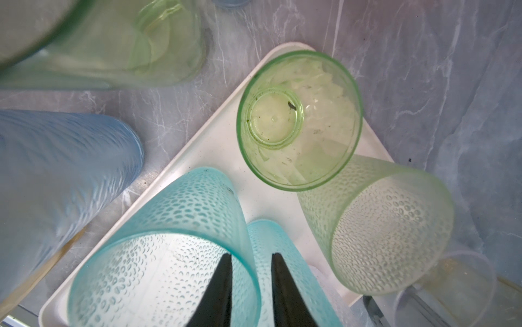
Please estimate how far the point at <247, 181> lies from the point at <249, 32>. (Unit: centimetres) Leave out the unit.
13.0
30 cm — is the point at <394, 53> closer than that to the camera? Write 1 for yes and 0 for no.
1
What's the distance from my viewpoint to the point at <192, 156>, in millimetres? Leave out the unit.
178
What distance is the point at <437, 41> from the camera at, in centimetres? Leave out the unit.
18.4
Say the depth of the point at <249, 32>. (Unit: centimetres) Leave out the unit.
16.2
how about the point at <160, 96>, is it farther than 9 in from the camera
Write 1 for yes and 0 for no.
0
